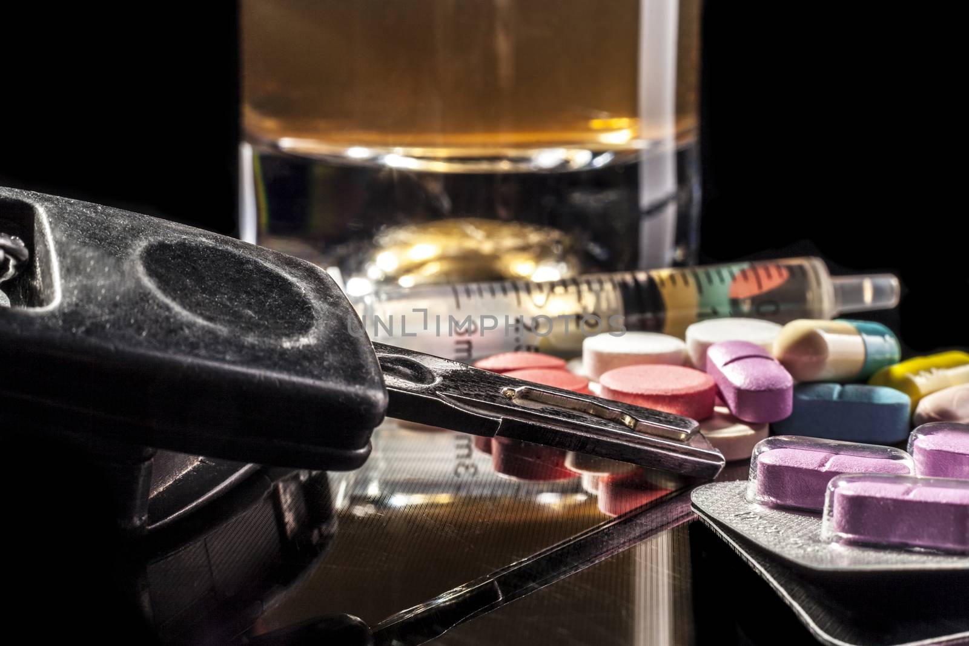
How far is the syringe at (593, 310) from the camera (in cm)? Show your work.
Endpoints: (367, 331), (902, 289)
Physical size ≈ 6.2 cm
Size in the image = √((902 − 367)² + (331 − 289)²) = 537 px
Focal length ≈ 2540 px
Depth = focal length × physical size / size in the image = 2540 × 6.2 / 537 = 29.3 cm
